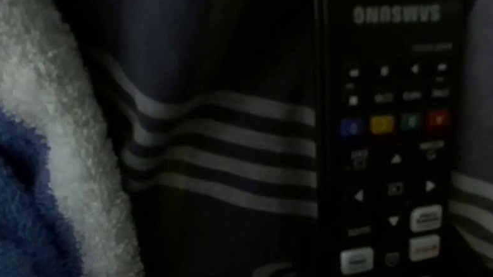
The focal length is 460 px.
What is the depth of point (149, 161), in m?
0.146
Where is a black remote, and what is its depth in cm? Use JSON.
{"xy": [390, 8], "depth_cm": 11.8}
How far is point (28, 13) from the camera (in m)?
0.122
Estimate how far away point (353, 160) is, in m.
0.131
